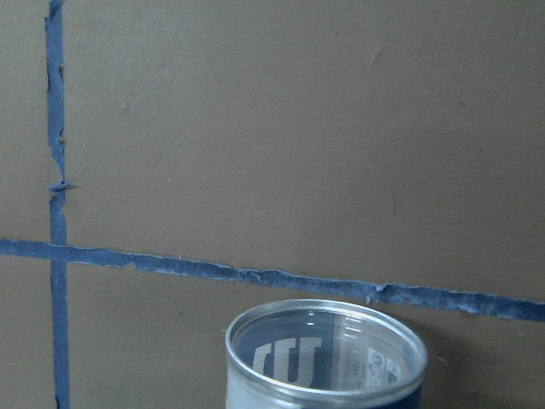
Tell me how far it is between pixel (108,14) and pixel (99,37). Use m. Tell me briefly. About 0.013 m apart.
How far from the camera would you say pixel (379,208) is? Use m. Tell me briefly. Somewhere near 0.182 m.
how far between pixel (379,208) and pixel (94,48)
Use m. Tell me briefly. Approximately 0.162 m.
